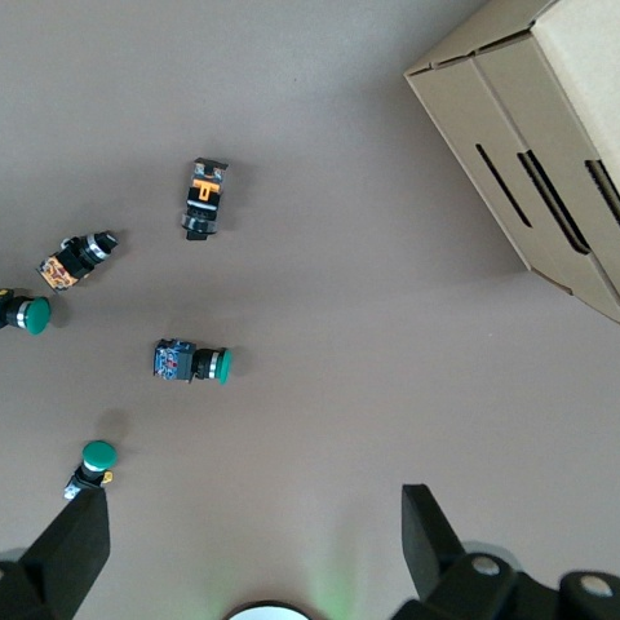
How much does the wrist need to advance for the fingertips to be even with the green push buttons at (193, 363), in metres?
Roughly 0.367 m
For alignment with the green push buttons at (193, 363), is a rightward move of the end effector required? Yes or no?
No
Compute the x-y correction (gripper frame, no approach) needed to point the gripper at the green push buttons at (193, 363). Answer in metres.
Left 0.087 m, down 0.038 m
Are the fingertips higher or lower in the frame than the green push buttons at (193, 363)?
Lower
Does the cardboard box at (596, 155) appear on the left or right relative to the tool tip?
Right
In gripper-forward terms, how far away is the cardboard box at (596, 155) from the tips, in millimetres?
Roughly 99 mm
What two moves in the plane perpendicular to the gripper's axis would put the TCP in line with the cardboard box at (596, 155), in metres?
Right 0.166 m, up 0.128 m
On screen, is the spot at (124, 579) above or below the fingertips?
Below
